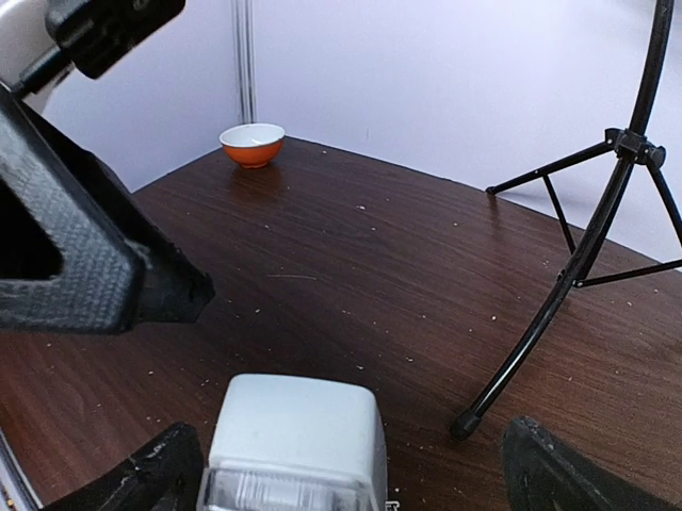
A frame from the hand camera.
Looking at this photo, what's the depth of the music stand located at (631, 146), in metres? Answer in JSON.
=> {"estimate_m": 0.259}
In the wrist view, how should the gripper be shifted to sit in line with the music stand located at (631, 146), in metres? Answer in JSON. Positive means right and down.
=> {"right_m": 0.269, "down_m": -0.077}
